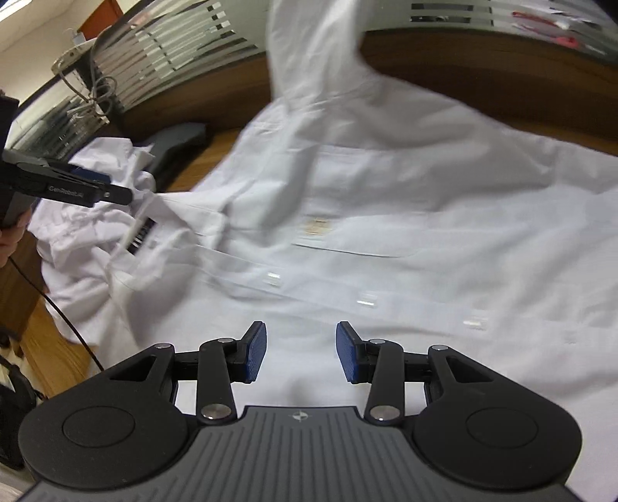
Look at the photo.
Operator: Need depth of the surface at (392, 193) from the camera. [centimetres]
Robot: 29.3 centimetres
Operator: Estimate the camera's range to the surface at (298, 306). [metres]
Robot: 0.258 metres
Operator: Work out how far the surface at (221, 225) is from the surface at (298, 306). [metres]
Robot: 0.135 metres
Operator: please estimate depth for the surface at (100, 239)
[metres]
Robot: 0.386 metres
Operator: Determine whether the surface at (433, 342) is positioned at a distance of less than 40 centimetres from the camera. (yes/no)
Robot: Yes
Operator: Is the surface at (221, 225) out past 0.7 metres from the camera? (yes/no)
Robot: No
